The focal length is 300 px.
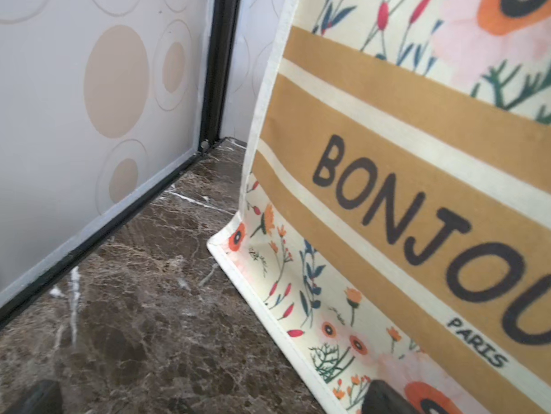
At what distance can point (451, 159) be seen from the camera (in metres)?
0.150

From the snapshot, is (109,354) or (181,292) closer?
(109,354)

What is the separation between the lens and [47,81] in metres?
0.216

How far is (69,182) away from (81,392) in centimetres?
19.2

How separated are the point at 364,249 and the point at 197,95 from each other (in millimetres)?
407

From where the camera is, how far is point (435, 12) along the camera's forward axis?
0.152 metres

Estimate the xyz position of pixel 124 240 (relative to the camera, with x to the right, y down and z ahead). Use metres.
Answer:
(-0.143, 0.030, 0.264)

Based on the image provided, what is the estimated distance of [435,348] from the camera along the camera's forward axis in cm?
16.3

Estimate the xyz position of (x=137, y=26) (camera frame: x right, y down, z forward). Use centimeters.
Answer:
(-14.5, -17.6, 30.4)

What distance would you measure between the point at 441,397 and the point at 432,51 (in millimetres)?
151

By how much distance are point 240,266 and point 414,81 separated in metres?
0.183

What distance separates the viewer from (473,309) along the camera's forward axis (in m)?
0.149

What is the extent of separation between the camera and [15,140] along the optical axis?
0.201m

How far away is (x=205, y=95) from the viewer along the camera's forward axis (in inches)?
19.65

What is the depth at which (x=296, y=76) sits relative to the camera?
0.665 ft

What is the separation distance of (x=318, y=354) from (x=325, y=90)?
16.5 cm

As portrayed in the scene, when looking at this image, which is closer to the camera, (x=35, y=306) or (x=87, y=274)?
(x=35, y=306)

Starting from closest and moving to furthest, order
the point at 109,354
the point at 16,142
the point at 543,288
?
the point at 543,288 → the point at 109,354 → the point at 16,142

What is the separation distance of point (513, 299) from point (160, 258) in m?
0.232

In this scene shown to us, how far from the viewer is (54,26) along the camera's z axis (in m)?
0.211

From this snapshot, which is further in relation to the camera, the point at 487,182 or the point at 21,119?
the point at 21,119

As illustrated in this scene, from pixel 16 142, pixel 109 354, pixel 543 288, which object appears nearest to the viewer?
pixel 543 288

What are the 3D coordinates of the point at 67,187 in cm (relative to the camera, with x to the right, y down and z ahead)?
(-20.9, -2.0, 27.0)
